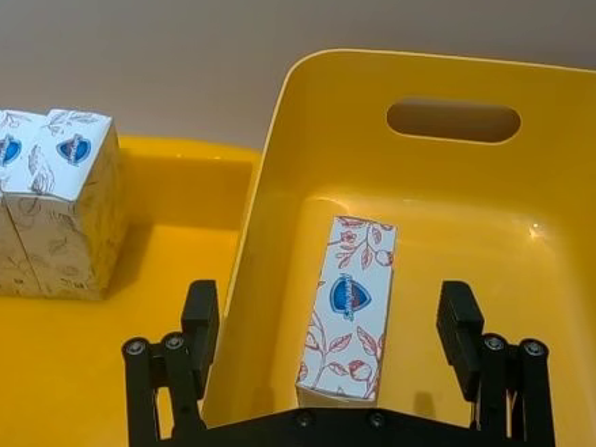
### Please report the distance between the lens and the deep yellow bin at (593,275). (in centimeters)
It's about 32.2 cm away.

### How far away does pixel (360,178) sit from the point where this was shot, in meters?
Somewhere near 0.369 m.

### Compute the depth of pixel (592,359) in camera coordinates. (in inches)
Somewhere near 12.1 in.

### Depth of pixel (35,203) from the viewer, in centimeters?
Looks like 25.0 cm.

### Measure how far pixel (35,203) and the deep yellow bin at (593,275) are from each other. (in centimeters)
Around 31.3 cm.

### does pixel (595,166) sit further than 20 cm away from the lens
yes

